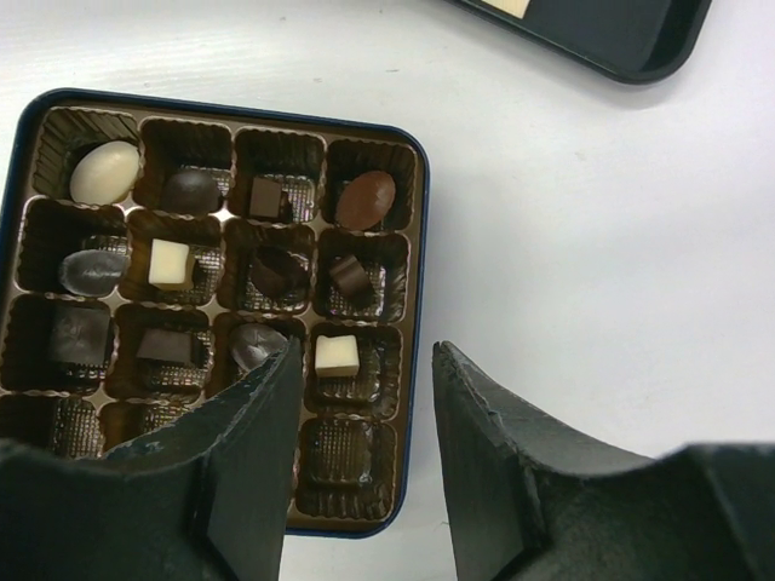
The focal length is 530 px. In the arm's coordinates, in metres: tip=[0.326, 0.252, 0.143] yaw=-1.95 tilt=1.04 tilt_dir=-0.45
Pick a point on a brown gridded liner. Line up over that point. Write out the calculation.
Brown gridded liner: pixel (282, 151)
Where the gripper would land: (345, 358)
Gap right in the picture ≈ -0.031 m
Gap up in the picture ≈ 0.103 m
Picture right, in the arm's axes = (cos(yaw), sin(yaw)) = (cos(-1.95), sin(-1.95)) = (-0.370, -0.929)
Picture up, in the arm's axes = (-sin(yaw), cos(yaw)) = (0.929, -0.370)
Move = gap right · picture right + gap up · picture up = -0.031 · (-0.370, -0.929) + 0.103 · (0.929, -0.370) = (0.107, -0.009) m
Target = tip + move = (0.326, 0.252) + (0.107, -0.009) = (0.433, 0.243) m
Length of the move = √(0.107² + (-0.009)²) = 0.107 m
Lined up before the move (within 0.02 m)? 0.107 ≥ 0.02, so no
